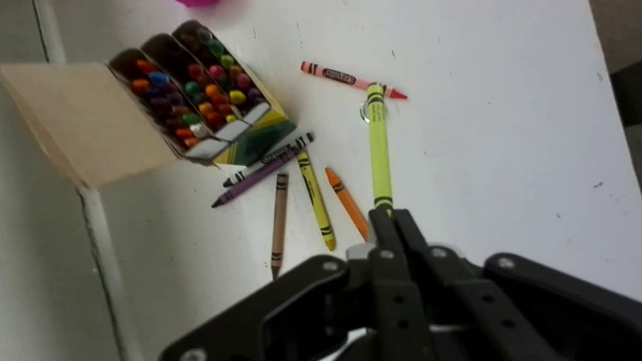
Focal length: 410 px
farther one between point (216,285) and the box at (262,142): point (216,285)
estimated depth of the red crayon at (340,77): 34 cm
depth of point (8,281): 39 cm
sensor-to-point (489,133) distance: 33 cm
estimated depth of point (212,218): 36 cm
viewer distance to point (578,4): 33 cm
